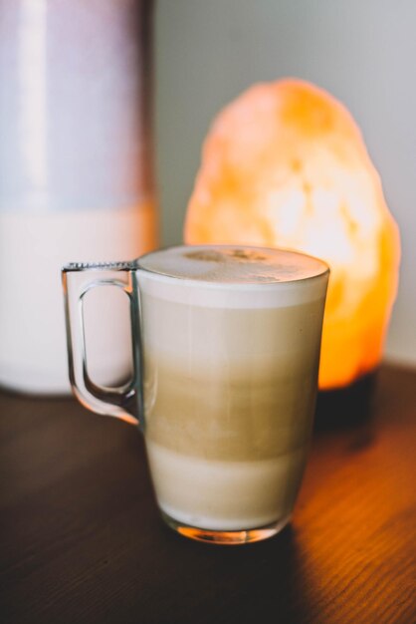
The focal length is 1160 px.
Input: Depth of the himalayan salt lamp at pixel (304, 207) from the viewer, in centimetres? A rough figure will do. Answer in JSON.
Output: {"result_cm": 59}
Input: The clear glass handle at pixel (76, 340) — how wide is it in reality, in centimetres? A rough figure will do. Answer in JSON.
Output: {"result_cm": 3}
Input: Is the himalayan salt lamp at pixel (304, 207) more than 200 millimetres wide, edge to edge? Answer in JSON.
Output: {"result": false}
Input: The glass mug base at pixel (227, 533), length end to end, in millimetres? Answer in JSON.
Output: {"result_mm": 49}
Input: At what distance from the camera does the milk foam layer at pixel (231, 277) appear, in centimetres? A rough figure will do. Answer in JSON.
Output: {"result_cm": 47}
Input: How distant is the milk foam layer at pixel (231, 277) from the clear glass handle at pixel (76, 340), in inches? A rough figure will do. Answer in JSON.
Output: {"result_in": 3}
